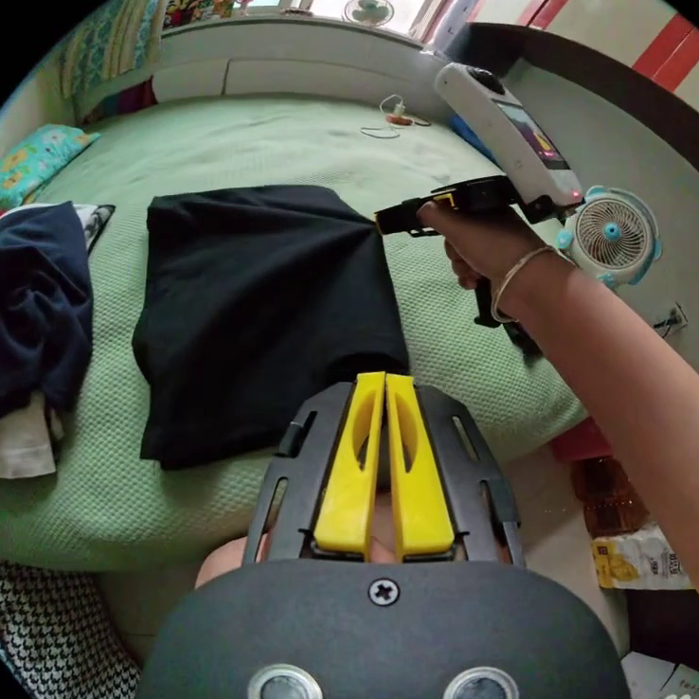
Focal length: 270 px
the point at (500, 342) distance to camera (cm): 31.7
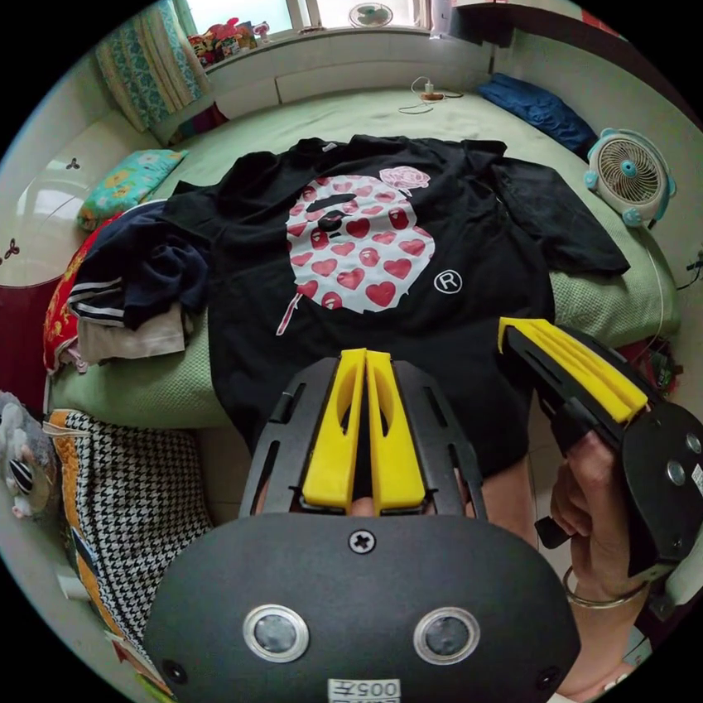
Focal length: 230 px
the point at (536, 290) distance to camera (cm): 26.0
